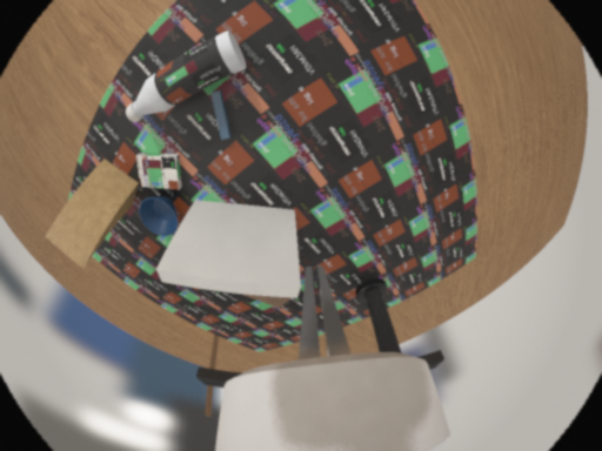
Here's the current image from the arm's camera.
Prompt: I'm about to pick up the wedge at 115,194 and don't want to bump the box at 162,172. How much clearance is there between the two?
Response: 15 mm

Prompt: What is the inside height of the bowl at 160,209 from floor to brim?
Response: 27 mm

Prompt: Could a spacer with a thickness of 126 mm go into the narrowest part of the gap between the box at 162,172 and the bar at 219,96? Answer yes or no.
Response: no

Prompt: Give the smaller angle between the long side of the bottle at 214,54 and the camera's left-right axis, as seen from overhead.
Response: 17 degrees

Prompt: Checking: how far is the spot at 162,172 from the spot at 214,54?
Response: 205 mm

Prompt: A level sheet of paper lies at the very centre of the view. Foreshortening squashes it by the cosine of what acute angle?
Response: 38 degrees

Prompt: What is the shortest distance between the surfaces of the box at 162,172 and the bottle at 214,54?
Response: 63 mm

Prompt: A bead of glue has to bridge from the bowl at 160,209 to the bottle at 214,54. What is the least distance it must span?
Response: 127 mm

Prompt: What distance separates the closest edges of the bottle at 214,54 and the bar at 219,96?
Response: 13 mm

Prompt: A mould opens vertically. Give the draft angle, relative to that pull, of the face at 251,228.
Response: 0 degrees

